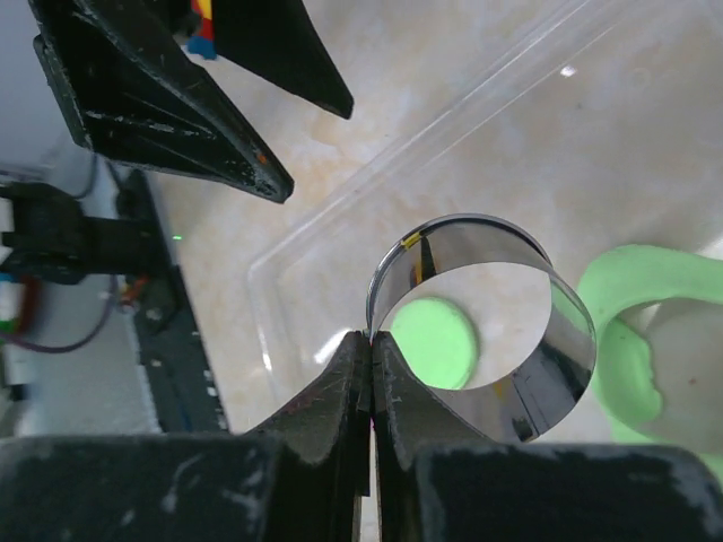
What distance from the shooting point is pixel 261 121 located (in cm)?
44.9

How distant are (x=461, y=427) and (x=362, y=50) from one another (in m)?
0.349

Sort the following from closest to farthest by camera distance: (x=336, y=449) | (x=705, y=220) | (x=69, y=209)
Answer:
(x=336, y=449)
(x=705, y=220)
(x=69, y=209)

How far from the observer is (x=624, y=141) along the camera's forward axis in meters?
0.245

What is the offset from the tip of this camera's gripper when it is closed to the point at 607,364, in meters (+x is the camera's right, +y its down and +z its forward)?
(0.117, 0.024, 0.082)

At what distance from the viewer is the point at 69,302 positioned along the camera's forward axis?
72.4 centimetres

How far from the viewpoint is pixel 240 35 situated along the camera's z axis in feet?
0.767

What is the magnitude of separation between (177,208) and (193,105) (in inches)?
15.49

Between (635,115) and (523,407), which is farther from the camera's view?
(635,115)

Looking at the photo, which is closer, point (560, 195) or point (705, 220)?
point (705, 220)

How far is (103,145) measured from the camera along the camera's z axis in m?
0.200

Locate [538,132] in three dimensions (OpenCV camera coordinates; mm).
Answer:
(102, -79, 275)

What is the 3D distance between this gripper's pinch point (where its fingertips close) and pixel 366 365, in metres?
0.034

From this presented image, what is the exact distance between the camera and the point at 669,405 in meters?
0.227

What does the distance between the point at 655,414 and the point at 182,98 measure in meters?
0.249

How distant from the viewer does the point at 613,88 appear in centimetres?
24.9

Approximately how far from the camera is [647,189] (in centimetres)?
23.7

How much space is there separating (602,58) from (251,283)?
0.326m

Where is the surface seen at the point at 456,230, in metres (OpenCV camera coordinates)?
(0.029, -0.012, 0.149)

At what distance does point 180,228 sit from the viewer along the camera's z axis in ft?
1.770

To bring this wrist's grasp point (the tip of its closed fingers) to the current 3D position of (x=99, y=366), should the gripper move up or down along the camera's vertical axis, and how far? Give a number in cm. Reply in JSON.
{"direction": "down", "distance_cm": 10.3}

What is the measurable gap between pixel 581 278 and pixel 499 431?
5.22 inches

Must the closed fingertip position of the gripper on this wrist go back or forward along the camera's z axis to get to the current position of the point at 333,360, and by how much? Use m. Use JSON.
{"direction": "back", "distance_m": 0.032}

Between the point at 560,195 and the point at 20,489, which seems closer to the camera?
the point at 20,489

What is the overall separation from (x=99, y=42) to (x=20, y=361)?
0.875m

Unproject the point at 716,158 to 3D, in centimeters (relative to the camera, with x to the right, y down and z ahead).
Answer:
(16.5, -5.2, 21.8)

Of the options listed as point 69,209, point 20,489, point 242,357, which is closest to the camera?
point 20,489
